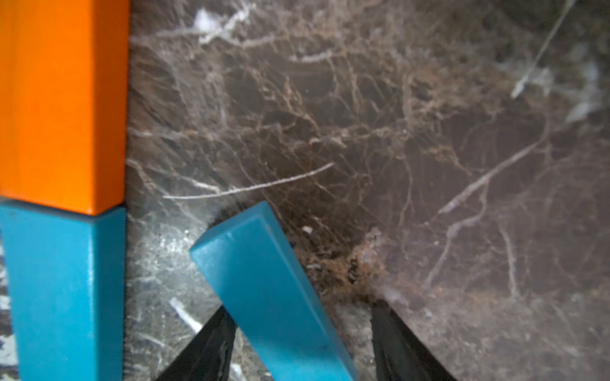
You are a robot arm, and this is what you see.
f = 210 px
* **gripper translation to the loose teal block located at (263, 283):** Left 1.4cm / up 2.9cm / back 1.0cm.
